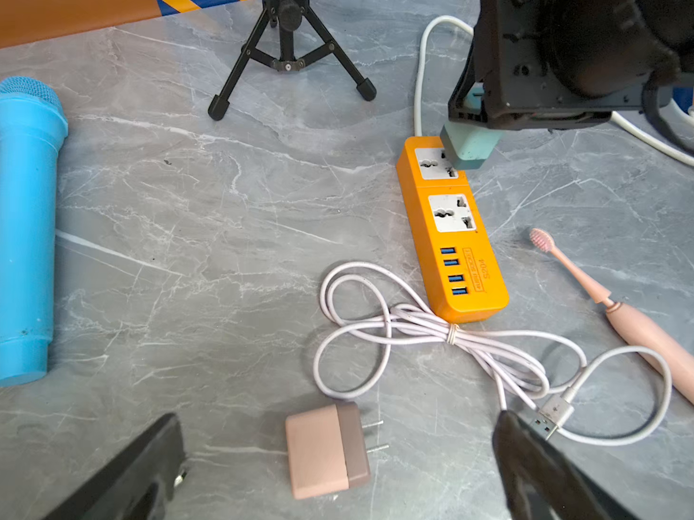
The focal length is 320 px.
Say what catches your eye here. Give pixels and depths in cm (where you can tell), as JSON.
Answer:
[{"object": "teal USB adapter", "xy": [469, 143], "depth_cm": 24.0}, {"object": "pink plug adapter", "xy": [323, 457], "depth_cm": 18.9}, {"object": "pink electric toothbrush", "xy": [684, 372], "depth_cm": 24.7}, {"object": "pale pink USB cable", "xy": [437, 323]}, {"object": "orange power strip", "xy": [451, 264], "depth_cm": 24.8}]

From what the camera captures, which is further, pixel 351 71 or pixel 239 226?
pixel 351 71

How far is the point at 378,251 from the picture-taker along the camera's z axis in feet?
0.915

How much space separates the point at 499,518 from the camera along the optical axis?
211 mm

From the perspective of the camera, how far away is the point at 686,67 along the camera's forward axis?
0.118 metres

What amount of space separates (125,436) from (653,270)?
447 millimetres

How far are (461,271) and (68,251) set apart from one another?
0.998 ft

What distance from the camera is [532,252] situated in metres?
0.297

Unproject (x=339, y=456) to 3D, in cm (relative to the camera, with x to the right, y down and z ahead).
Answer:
(-0.5, 10.6, 19.0)

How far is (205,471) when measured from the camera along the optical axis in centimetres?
20.1

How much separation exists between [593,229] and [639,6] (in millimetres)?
251

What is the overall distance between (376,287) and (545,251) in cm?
16.5

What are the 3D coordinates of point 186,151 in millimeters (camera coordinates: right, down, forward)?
(-152, -96, 297)

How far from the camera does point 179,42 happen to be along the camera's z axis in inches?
14.11

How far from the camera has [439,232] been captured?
0.257m

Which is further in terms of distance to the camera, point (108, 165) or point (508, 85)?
point (108, 165)

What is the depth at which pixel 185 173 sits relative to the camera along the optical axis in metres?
0.287

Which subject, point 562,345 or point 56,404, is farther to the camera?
point 562,345
